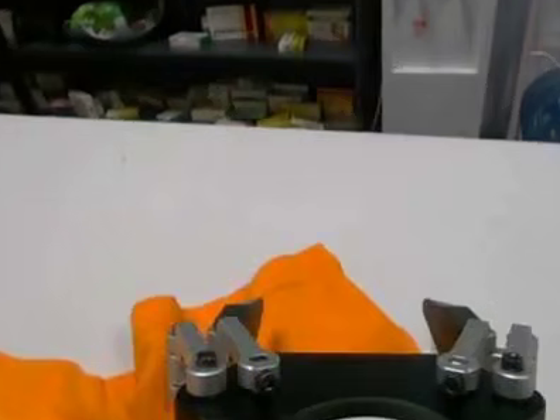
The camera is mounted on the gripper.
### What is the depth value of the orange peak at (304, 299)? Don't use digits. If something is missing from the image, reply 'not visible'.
Two hundred fifty-eight millimetres.

